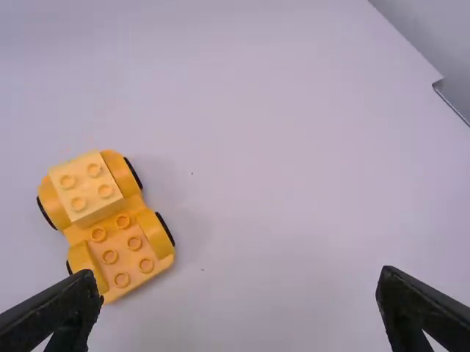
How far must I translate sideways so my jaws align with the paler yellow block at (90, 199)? That's 8.7 cm to the left.
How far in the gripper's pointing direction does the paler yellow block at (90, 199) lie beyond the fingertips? 7.6 cm or so.
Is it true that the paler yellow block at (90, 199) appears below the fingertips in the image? No.
